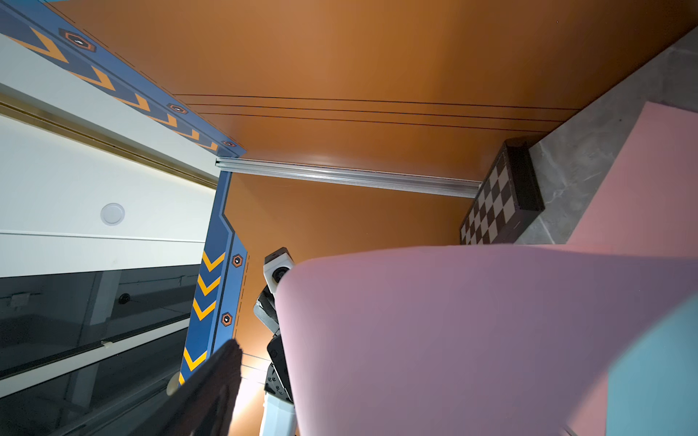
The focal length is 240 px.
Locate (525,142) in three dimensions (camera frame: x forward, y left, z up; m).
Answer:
(0.481, -0.362, 0.128)

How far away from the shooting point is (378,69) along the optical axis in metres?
0.363

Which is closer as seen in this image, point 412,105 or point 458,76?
point 458,76

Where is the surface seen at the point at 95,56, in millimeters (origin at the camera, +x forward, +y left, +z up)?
(441, 446, 264)

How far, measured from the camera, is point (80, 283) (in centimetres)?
187.3

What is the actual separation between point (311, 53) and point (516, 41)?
0.259 m

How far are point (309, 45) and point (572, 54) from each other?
1.064 ft

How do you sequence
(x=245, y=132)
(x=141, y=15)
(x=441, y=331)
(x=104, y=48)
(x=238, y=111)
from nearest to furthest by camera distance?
(x=441, y=331) < (x=141, y=15) < (x=104, y=48) < (x=238, y=111) < (x=245, y=132)

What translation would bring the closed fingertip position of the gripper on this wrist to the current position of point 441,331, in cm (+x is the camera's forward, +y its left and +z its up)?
(5.2, -6.0, -1.6)

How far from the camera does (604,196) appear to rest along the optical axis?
290mm

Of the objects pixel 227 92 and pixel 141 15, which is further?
pixel 227 92

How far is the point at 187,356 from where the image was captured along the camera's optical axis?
2.932 feet

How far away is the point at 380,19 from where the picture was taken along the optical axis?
0.285m

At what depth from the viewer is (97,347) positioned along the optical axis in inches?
62.32

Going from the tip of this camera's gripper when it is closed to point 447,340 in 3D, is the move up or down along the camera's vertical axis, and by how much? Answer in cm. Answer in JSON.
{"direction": "down", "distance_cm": 2.0}

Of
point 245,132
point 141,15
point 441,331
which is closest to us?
point 441,331

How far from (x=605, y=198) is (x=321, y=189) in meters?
0.716

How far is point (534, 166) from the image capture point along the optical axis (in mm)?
446

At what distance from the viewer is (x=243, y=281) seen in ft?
2.938

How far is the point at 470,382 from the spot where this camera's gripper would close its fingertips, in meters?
0.044

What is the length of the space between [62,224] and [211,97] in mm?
1530

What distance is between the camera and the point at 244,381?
0.848 meters

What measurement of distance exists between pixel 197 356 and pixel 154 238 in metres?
1.390

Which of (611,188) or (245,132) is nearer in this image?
(611,188)

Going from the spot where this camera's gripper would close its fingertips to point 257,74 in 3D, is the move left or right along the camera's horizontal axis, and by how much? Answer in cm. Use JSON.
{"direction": "left", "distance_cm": 14.5}

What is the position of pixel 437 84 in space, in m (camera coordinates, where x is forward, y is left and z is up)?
(0.374, -0.147, 0.183)

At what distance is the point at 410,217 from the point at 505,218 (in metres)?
0.371
